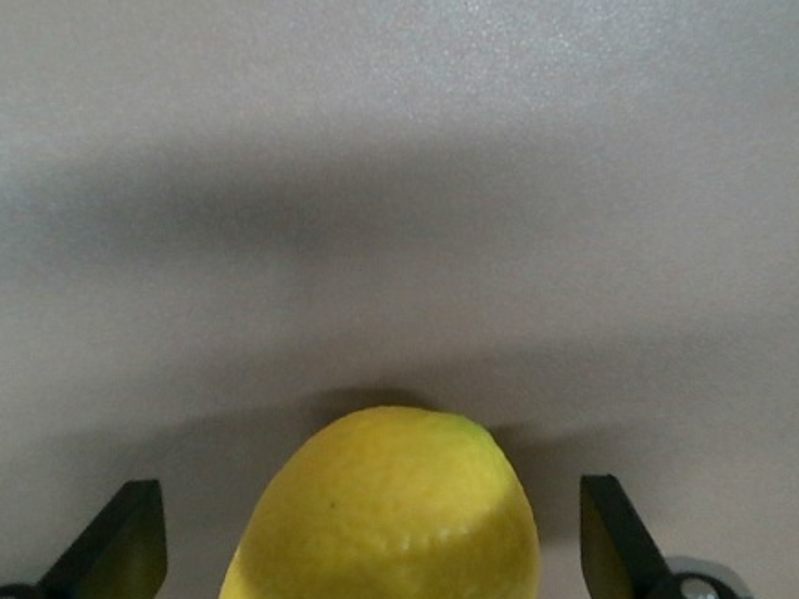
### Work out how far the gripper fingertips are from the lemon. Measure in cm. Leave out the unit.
3

